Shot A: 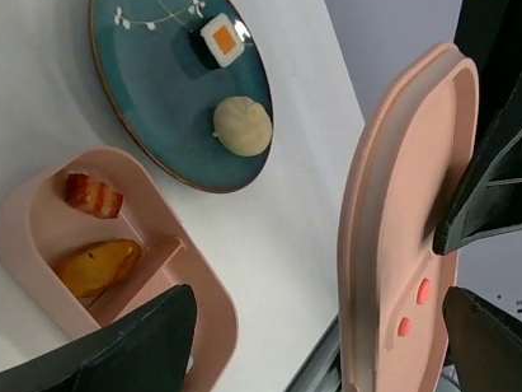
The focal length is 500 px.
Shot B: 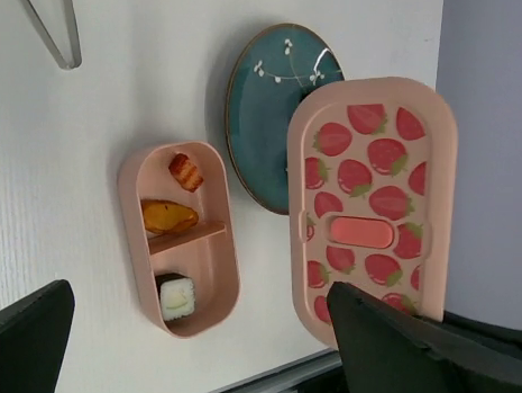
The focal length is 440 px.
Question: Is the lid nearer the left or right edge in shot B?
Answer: right

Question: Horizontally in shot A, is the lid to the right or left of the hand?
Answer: right

